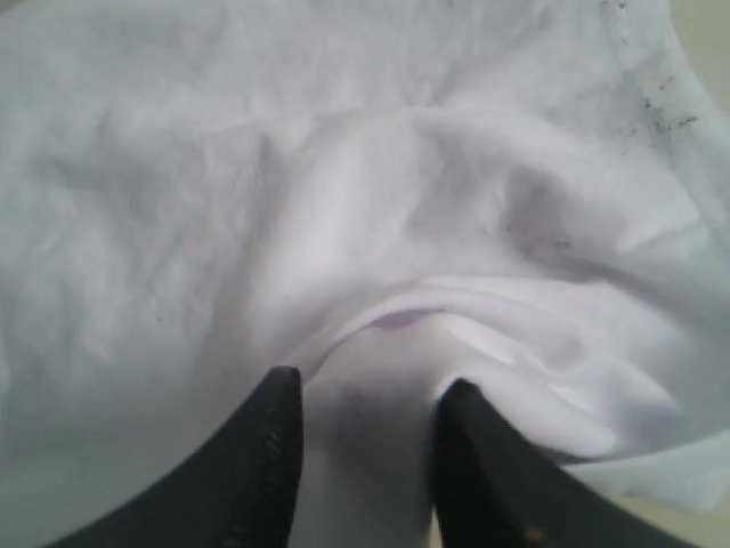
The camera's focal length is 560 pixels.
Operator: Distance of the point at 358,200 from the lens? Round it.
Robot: From the lens, the point at 358,200 is about 22 cm away.
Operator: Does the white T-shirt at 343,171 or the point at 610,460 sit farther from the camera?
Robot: Of the white T-shirt at 343,171 and the point at 610,460, the one with the larger depth is the white T-shirt at 343,171.
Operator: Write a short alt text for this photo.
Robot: A crumpled white cloth with a few dark specks, held up between the dark jaws of a gripper.
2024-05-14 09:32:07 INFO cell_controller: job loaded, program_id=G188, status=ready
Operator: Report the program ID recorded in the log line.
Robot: The program ID is G188.
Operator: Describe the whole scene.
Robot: A rumpled piece of white fabric fills most of the view, with folds and soft shadows across it and small dark marks toward the upper right. Part of it is bunched up between two black gripper fingers at the bottom. A pale beige surface shows at the corners.
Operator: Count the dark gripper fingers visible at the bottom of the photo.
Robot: There are two dark gripper fingers.
